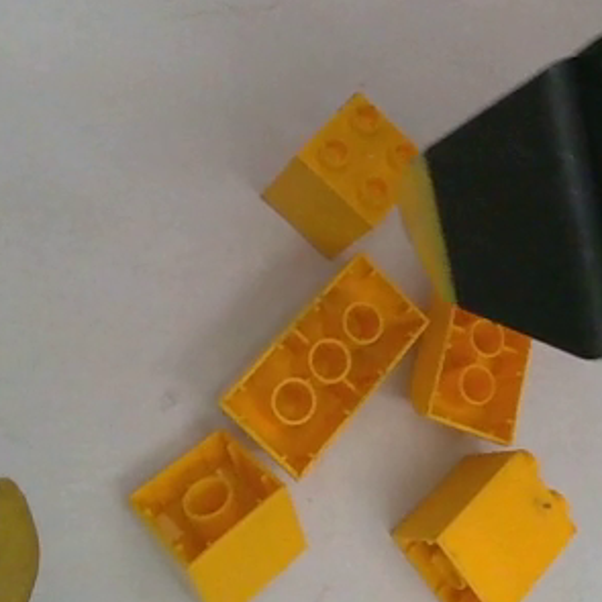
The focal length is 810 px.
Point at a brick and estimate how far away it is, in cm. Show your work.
Location: (323, 390)
Edges: (257, 441), (400, 290)
Size in the image = sqrt((400 - 257)^2 + (441 - 290)^2) = 208 px
True size: about 6.3 cm
Distance from the camera = focal length * true size / size in the image = 810 * 6.3 / 208 = 24.5 cm
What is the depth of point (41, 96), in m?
0.24
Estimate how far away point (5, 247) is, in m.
0.23
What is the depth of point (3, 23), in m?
0.24
